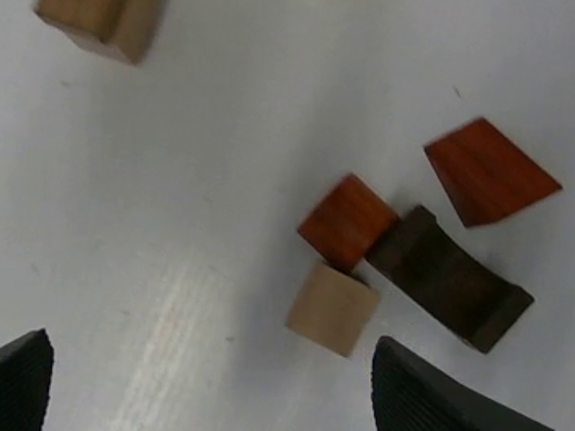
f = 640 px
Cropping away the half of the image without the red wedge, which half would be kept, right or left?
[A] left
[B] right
B
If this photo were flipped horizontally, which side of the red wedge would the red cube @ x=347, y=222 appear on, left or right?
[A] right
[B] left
A
